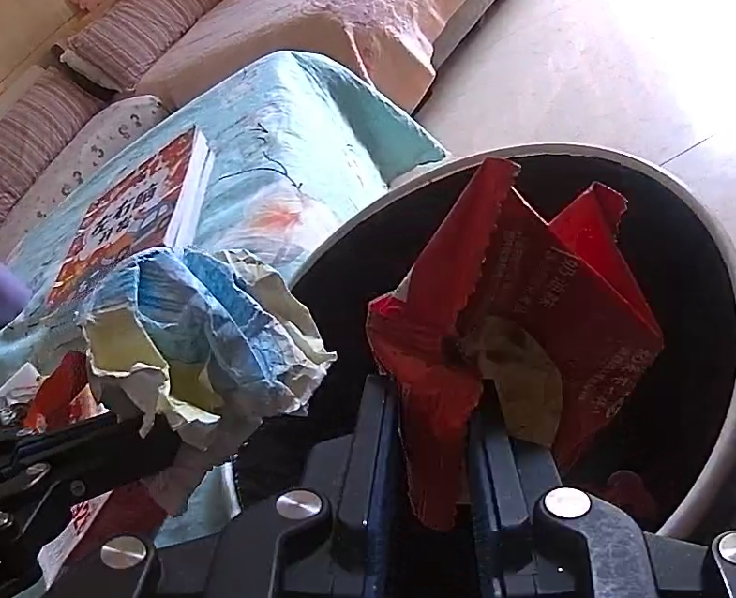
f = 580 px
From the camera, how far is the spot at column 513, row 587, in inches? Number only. 2.7
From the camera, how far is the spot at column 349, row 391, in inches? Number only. 10.8
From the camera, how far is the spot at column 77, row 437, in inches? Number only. 6.5
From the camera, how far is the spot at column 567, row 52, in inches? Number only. 49.5
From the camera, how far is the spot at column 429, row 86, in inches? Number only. 52.2
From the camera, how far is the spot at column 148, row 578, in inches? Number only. 2.7
